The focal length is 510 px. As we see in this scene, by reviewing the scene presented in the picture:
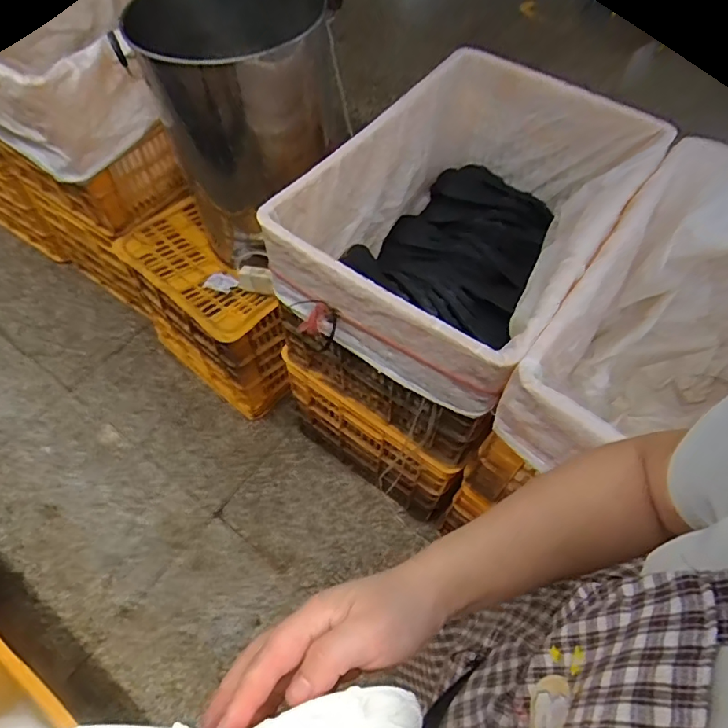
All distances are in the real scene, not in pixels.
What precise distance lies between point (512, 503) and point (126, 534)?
1.232 meters

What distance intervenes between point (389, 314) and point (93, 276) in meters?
1.388

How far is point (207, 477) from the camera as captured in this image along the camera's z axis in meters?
1.388

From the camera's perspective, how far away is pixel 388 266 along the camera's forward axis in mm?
987

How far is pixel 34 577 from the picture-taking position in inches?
50.22

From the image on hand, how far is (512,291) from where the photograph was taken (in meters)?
1.173

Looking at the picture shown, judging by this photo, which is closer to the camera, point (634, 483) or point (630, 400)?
point (634, 483)

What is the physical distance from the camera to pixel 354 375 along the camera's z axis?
3.337 feet

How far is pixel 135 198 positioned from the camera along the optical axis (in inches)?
55.00

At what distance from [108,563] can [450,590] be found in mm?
1227

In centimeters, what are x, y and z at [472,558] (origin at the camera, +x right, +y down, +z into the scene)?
(7.0, 12.5, 33.0)

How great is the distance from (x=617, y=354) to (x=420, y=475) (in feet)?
1.577

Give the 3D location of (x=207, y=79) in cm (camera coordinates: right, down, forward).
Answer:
(-29.0, -52.8, 95.4)

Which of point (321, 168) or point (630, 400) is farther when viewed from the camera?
point (630, 400)

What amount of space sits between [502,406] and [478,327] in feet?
0.781

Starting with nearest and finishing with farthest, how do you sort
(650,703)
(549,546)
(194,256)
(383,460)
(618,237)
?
(650,703) → (549,546) → (618,237) → (383,460) → (194,256)

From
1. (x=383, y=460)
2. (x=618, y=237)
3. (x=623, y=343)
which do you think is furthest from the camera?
(x=383, y=460)

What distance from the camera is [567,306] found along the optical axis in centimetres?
73.2

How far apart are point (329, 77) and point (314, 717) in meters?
1.161

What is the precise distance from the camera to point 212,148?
107.4 cm

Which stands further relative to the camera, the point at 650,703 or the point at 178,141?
the point at 178,141

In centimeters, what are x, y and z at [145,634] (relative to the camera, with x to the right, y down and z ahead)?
(-50.7, 62.8, 119.4)

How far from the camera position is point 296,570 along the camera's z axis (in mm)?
1310
